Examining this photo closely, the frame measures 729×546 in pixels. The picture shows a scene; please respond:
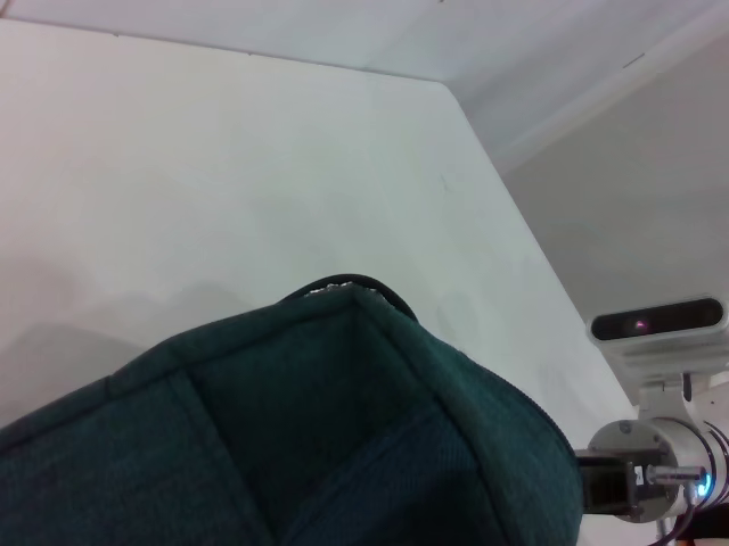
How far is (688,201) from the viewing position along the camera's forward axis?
137.8 centimetres

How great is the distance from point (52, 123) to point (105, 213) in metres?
0.06

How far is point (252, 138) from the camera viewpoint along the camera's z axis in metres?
0.52

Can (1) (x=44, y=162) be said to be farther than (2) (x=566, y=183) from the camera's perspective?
No

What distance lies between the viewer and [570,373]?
0.76 meters

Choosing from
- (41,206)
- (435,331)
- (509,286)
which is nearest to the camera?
(41,206)

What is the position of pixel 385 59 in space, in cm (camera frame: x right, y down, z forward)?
(2.9, -22.2, 71.3)

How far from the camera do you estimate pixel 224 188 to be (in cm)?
47.0

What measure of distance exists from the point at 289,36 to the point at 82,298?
1.037ft

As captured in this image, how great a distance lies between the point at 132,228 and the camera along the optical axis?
0.40m

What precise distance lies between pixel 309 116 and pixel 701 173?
3.422 feet

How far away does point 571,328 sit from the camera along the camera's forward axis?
0.82m

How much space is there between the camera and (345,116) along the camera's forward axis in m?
0.64

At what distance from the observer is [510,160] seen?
147.1 cm

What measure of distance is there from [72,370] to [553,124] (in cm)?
117.9

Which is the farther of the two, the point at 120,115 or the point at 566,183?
the point at 566,183

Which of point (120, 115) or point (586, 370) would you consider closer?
point (120, 115)

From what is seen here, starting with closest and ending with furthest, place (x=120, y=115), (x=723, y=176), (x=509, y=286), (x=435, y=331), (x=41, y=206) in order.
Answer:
(x=41, y=206), (x=120, y=115), (x=435, y=331), (x=509, y=286), (x=723, y=176)

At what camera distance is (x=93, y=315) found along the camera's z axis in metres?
0.35

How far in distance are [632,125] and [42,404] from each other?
1.34m

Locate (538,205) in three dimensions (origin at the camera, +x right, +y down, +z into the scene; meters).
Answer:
(0.396, -0.156, 1.525)

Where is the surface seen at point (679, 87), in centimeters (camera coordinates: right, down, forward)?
(61.8, -36.5, 134.6)

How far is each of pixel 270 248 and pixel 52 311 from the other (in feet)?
0.55
